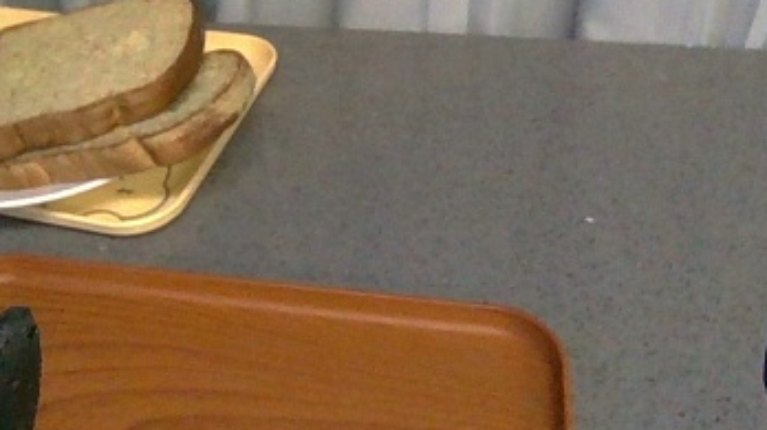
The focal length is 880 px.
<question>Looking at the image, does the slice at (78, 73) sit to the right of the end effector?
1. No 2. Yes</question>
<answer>1</answer>
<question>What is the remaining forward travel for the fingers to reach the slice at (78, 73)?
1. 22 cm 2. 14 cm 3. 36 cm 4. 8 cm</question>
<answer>3</answer>
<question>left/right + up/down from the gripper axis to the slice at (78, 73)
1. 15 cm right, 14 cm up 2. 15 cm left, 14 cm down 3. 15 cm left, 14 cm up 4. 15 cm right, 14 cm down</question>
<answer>2</answer>
